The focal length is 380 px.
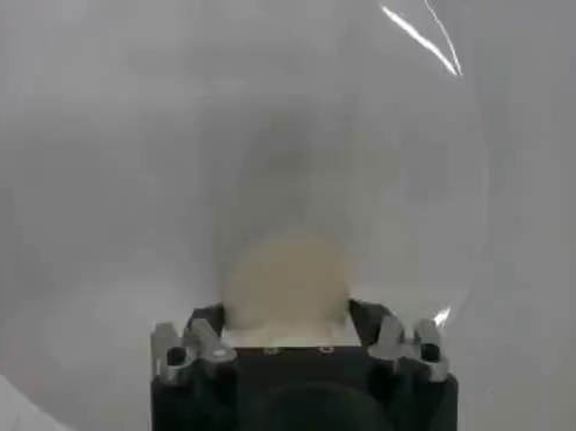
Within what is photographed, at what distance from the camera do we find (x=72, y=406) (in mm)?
188

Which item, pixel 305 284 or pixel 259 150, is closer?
pixel 305 284

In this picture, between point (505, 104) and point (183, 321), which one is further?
point (505, 104)

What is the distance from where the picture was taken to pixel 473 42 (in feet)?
0.887

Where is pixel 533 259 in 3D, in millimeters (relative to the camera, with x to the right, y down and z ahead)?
(183, 33, 291)

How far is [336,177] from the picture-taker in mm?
241

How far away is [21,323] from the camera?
185 millimetres

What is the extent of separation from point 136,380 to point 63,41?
183 mm

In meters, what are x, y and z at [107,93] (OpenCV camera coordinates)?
(-0.097, -0.066, 0.201)

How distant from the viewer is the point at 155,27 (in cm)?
20.5

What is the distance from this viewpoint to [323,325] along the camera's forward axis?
0.201 m

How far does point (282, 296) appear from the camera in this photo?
20.1 cm

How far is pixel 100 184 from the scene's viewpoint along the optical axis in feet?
0.663

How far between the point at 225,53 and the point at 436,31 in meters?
0.127

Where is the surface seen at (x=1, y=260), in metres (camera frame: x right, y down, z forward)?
(-0.143, 0.023, 0.183)

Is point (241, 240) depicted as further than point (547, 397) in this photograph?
No

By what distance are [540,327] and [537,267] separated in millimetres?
46

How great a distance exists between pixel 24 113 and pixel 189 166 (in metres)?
0.086

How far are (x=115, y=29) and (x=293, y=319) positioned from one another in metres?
0.180

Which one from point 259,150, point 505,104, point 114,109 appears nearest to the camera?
point 114,109

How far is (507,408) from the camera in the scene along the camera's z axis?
28.8 cm

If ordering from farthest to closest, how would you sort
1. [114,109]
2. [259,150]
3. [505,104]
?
[505,104]
[259,150]
[114,109]

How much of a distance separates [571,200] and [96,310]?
34.1cm
